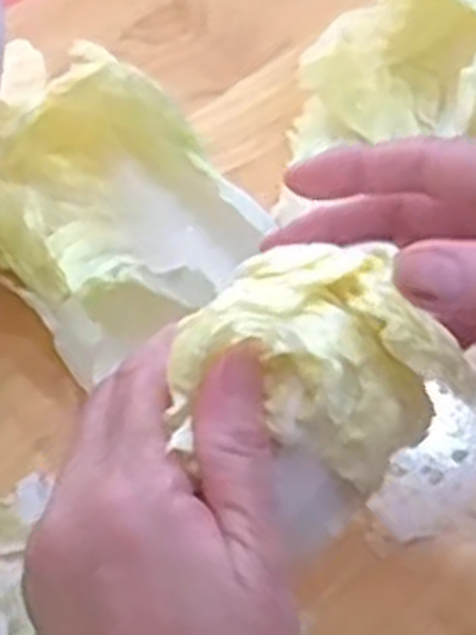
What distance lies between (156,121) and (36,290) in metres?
0.087

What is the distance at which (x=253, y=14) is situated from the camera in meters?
0.624

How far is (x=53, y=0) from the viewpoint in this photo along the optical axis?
627 mm

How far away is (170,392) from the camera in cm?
31.6

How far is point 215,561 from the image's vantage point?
30.3 cm

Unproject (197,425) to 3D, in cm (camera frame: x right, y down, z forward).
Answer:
(-1.1, 2.9, 31.4)

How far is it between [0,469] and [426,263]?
211mm

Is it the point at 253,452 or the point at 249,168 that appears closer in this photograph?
the point at 253,452

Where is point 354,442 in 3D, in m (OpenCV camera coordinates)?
(0.032, 0.034, 0.323)

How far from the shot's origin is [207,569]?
0.301 m

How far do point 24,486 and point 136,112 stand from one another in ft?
0.531

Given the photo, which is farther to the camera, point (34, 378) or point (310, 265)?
point (34, 378)

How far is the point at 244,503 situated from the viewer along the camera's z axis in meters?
0.309

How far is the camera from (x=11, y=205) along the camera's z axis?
17.96 inches

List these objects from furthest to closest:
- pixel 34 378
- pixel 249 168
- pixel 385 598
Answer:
pixel 249 168 > pixel 34 378 > pixel 385 598

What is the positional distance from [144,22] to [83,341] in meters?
0.253

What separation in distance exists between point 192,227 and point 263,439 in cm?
17.1

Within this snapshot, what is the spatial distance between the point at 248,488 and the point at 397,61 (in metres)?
0.305

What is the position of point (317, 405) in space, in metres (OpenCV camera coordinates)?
(0.022, 0.024, 0.321)

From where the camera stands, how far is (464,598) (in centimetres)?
41.2

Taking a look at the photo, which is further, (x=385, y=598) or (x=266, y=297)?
(x=385, y=598)

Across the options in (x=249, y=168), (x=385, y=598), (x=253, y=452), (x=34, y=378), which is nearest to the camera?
(x=253, y=452)

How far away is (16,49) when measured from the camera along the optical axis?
52.6cm
